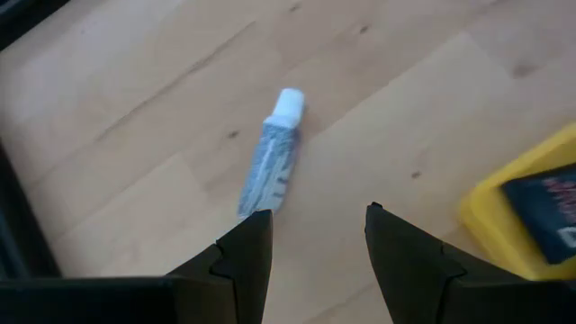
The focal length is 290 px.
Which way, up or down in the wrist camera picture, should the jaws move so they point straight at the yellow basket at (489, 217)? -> down
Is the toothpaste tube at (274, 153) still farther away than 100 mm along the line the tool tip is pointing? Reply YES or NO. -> NO
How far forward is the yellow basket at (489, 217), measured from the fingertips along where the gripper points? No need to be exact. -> 47 mm
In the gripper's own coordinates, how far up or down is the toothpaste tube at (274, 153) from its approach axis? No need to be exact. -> up: 5 mm
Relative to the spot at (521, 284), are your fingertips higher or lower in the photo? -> higher
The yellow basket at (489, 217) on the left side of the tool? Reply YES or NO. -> NO
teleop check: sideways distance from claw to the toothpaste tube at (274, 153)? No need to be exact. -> left: 19 mm
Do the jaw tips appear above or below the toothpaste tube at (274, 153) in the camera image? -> below
